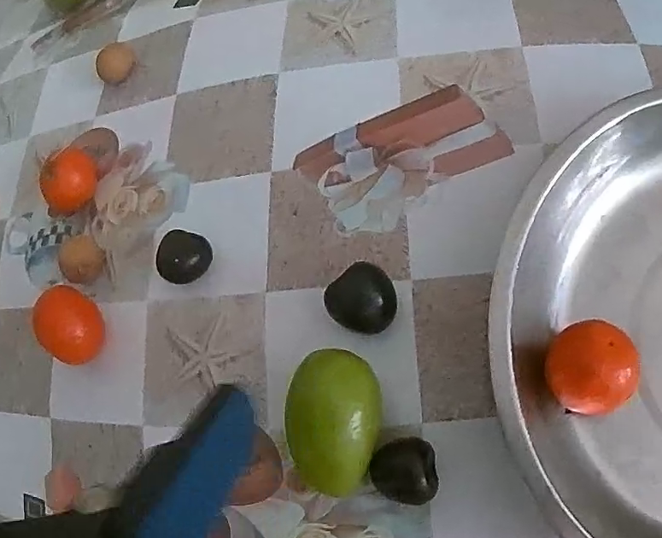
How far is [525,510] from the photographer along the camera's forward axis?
182 mm

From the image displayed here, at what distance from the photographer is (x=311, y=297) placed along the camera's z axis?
9.25 inches

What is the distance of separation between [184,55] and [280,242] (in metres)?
0.152

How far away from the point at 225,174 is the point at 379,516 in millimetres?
180

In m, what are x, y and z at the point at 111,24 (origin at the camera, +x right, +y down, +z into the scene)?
(-0.177, -0.177, 0.344)

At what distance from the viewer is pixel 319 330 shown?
0.229m

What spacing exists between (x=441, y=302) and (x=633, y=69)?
0.534 feet

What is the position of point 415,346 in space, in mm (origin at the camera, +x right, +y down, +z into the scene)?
(35, 32, 216)

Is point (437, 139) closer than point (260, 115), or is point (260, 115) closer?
point (437, 139)

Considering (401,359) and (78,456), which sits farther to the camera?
(78,456)

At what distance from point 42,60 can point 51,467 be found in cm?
29.9

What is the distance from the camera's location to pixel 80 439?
24.3 centimetres

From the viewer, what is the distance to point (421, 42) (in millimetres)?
264

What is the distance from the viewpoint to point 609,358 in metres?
0.166

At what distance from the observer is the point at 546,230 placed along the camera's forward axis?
192mm

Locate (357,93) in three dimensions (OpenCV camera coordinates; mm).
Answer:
(11, -91, 263)

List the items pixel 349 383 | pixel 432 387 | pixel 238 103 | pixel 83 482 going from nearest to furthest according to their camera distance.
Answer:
pixel 349 383
pixel 432 387
pixel 83 482
pixel 238 103

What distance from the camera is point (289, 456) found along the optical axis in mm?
215

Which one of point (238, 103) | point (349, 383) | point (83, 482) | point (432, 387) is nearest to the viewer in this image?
point (349, 383)

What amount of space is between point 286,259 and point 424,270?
0.211 feet

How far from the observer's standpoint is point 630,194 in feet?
0.677

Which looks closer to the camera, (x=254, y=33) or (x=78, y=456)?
(x=78, y=456)

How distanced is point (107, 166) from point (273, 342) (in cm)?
15.8
